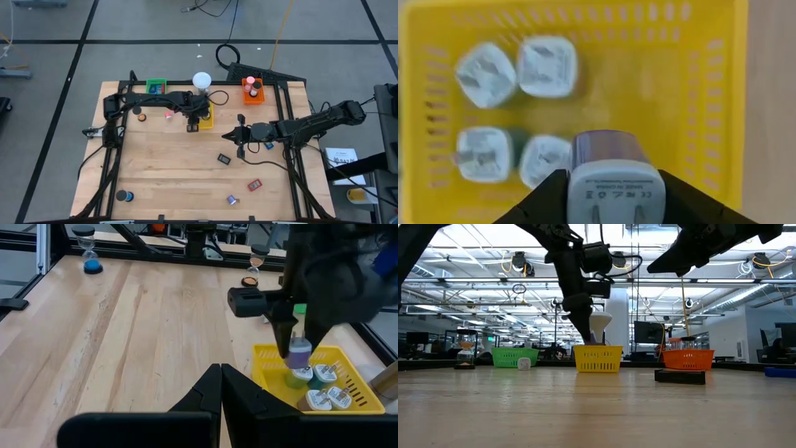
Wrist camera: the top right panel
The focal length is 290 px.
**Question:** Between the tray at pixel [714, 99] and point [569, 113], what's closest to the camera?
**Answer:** the tray at pixel [714, 99]

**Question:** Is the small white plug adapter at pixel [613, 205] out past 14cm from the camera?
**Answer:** no

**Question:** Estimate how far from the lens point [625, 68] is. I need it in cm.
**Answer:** ~17.4cm

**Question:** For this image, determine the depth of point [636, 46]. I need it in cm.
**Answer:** ~16.7cm

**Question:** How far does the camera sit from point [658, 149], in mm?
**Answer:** ~172mm

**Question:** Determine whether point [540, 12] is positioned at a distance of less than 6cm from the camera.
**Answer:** no

